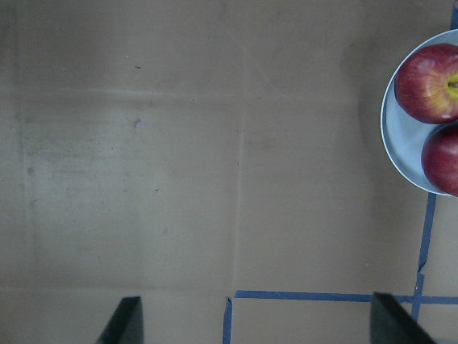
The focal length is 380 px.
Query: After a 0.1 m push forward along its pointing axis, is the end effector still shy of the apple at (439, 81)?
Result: yes
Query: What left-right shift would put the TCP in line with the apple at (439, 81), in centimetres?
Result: 19.0 cm to the right
